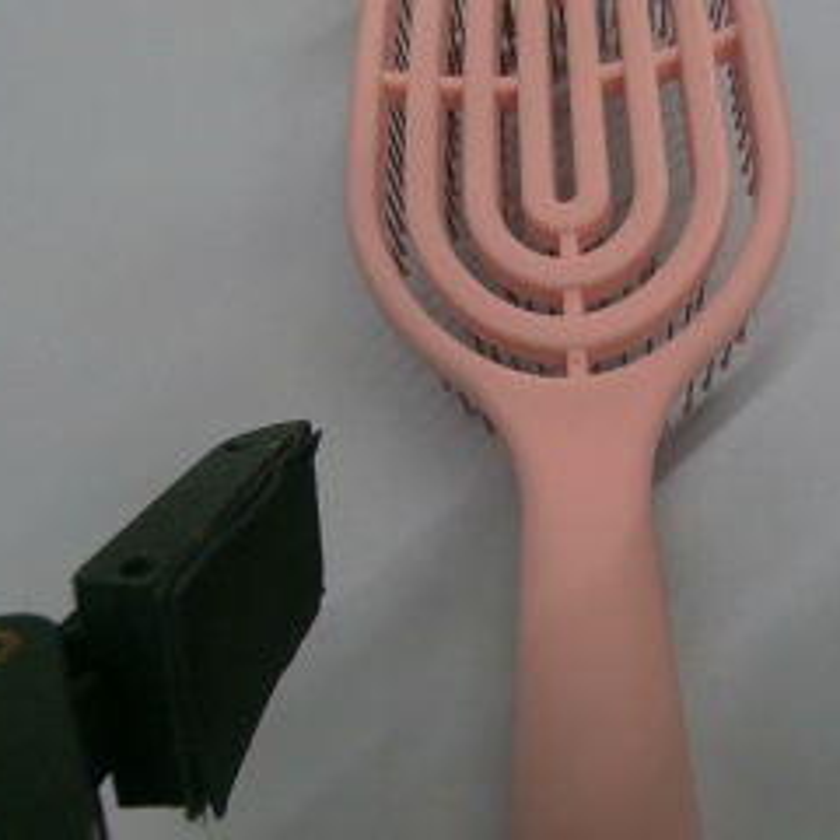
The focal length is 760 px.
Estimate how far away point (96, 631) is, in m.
0.063
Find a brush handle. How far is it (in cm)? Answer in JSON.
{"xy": [603, 778], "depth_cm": 9.5}
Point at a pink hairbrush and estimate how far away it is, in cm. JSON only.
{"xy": [565, 281], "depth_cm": 12.0}
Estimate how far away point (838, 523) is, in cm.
13.5
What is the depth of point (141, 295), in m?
0.154
